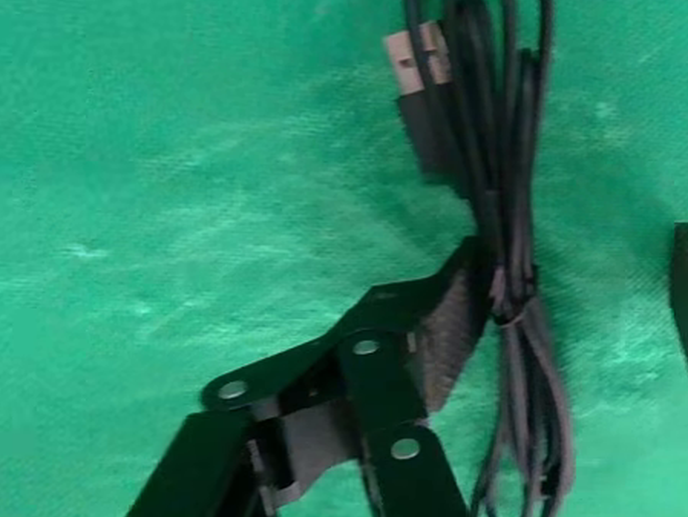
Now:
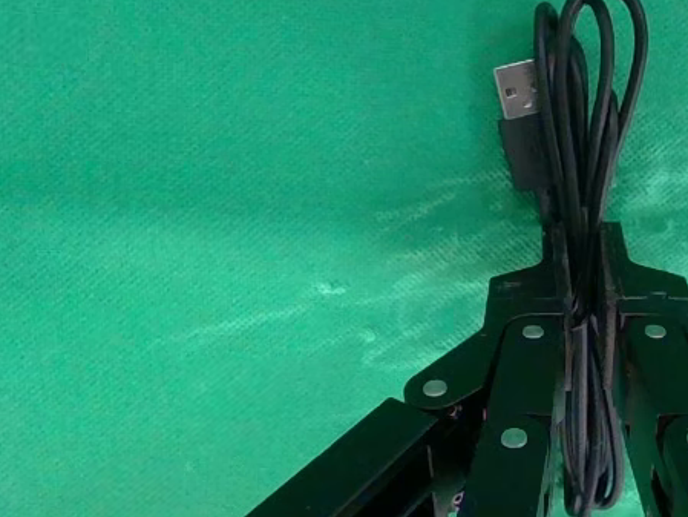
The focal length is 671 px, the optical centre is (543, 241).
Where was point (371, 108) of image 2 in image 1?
[120, 31]
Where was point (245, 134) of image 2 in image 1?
out of view
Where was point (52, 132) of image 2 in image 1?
out of view
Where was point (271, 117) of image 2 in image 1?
out of view
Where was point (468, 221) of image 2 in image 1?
[255, 174]
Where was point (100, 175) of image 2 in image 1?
out of view
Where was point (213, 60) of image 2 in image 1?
out of view
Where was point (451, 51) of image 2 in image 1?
out of view
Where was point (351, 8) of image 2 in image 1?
out of view
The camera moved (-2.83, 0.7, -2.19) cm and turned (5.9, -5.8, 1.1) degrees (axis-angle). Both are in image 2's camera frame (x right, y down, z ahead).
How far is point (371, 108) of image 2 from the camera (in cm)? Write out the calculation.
Same point in image 1: (120, 31)
Lens distortion: small
Without the rotation = (120, 31) rotated by (-5.9, 5.8, -1.1) degrees = (215, 121)
Disparity in x = 215 - 371 = -156 px
Pixels from centre = 215 - 543 = -328 px
Depth = (focal length * move right - pixels from centre * move ahead) / disparity = (671 * (-2.83) - (-328) * (-2.19)) / (-156) = (-1898.93 - 718.32) / (-156) = -2617.25 / (-156) = 16.8 cm
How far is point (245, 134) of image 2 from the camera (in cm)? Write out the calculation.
Same point in image 1: out of view, so can't triangulate
Depth by eye: about 16.3 cm
